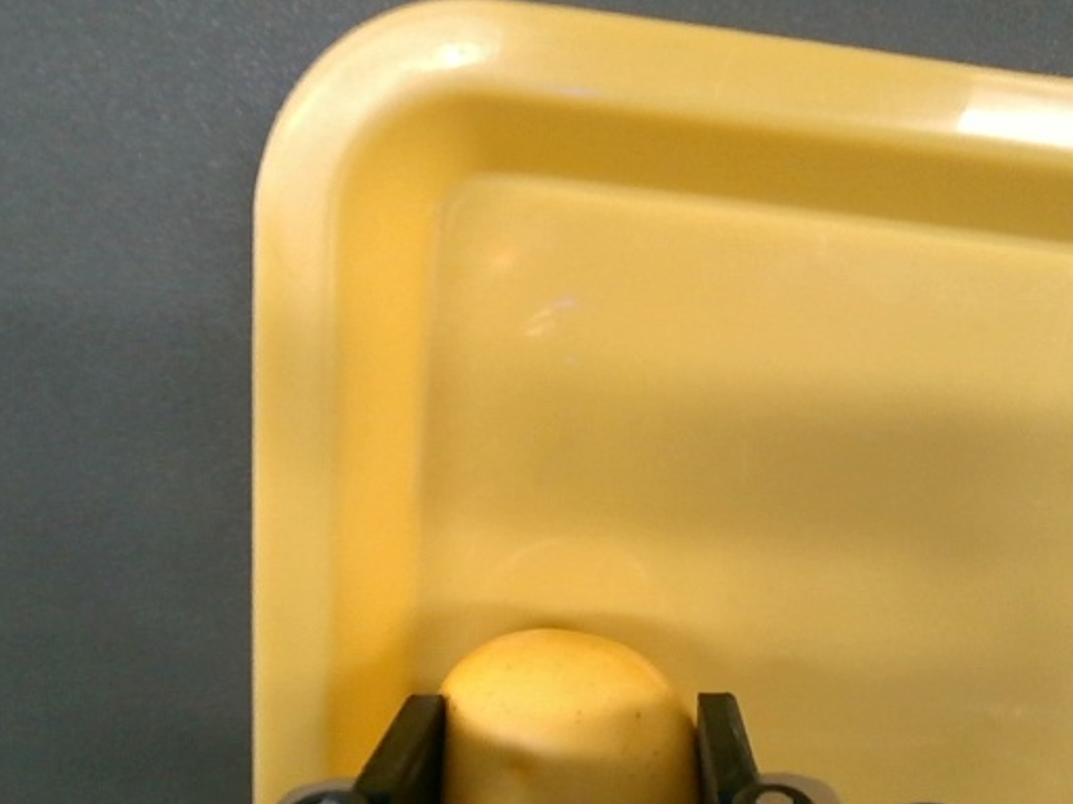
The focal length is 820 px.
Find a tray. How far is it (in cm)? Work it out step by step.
Location: (843, 381)
Edge pixels: (751, 728), (847, 48)
Size in the image = √((847 − 751)² + (728 − 48)²) = 687 px
Actual size ≈ 14.0 cm
Distance = focal length × actual size / size in the image = 820 × 14.0 / 687 = 16.7 cm
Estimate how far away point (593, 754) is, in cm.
13.7
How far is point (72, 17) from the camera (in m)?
0.15
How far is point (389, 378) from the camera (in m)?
0.16
